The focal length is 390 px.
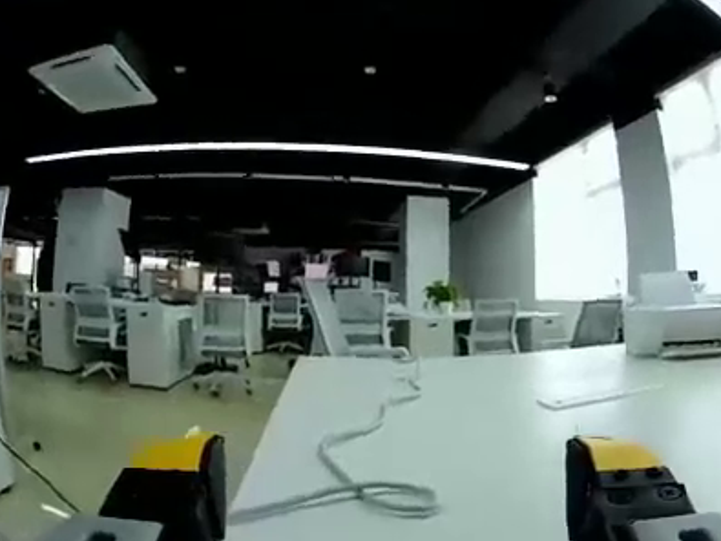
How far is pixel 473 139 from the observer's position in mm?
4076

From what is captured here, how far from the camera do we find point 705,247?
1.987m

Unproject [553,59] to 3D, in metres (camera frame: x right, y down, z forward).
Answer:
(1.488, -1.656, 2.393)

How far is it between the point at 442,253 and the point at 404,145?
2186 millimetres

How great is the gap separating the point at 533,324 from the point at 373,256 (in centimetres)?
307.5

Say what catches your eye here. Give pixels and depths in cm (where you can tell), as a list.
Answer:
- white printer (687,322): 83.2 cm
- grey cable (360,490)

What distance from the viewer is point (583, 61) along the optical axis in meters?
2.323

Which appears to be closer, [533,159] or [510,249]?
[533,159]

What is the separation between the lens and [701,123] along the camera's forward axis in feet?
6.257

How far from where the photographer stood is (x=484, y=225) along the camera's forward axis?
5.935 metres

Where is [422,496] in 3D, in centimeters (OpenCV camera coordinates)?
(5.4, 20.9, 30.8)

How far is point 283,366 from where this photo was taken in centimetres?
457.0

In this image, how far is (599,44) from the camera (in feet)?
6.791

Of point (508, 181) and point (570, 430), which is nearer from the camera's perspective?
point (570, 430)

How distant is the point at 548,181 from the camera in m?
4.292

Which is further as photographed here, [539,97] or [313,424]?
[539,97]

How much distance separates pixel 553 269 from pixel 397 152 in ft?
7.607

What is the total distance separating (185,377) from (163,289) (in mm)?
1640
